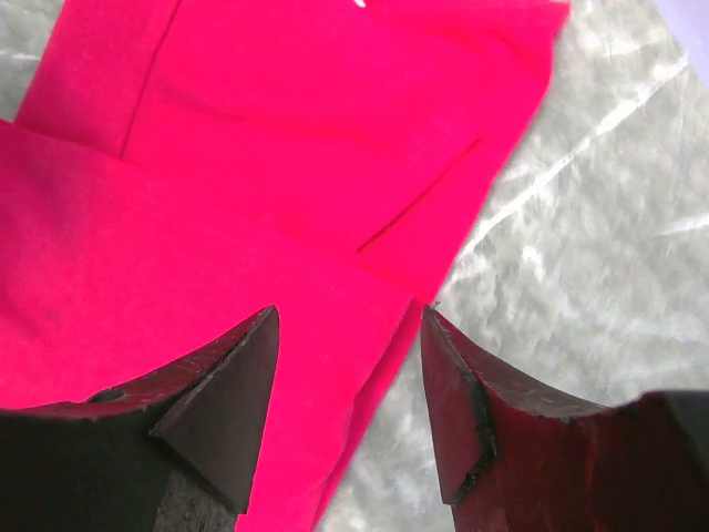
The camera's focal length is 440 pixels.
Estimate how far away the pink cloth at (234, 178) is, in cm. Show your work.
True size ≈ 25.1 cm
Opposite edges: (36, 74), (439, 287)
Apparent size = √((439 - 36)² + (287 - 74)²) = 456 px
Depth = focal length × true size / apparent size = 440 × 25.1 / 456 = 24.2 cm
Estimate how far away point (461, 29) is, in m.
0.225
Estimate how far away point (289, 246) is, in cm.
23.3
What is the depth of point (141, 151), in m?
0.237
